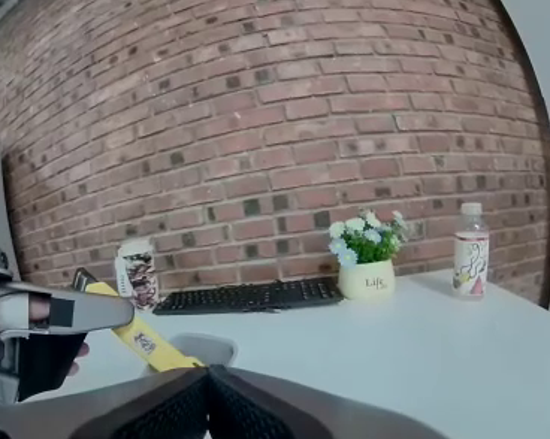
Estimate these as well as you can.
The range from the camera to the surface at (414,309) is 39 cm.
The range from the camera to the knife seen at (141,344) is 16 cm.
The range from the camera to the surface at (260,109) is 59 cm.
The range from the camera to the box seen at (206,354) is 21 cm.
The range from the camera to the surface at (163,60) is 57 cm.
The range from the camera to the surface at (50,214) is 57 cm.
